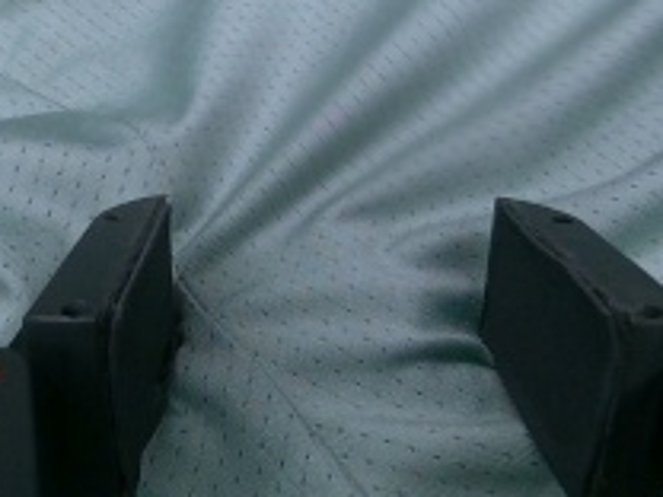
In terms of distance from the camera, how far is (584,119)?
0.127 metres

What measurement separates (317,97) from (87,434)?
0.075m

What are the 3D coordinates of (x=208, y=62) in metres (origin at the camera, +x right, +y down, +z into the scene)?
(-0.024, -0.036, 0.129)

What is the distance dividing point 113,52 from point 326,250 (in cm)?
6.4

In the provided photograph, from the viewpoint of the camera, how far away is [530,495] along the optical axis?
0.096 meters

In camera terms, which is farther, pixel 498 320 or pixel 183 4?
pixel 183 4

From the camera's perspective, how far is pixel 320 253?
11.1 cm

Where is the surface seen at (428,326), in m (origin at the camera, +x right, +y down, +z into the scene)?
(0.014, 0.011, 0.104)

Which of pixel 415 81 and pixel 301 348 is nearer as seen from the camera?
pixel 301 348

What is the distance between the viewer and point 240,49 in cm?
13.1

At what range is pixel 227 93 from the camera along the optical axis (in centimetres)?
12.5

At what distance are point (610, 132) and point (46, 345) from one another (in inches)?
4.02

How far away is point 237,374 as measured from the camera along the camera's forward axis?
0.324 feet

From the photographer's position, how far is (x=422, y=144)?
4.82 inches

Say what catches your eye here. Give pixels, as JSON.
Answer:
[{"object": "mesh cloth", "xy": [364, 43]}]

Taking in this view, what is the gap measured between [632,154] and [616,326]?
60 millimetres

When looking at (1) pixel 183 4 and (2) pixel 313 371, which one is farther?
(1) pixel 183 4

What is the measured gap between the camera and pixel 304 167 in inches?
4.58
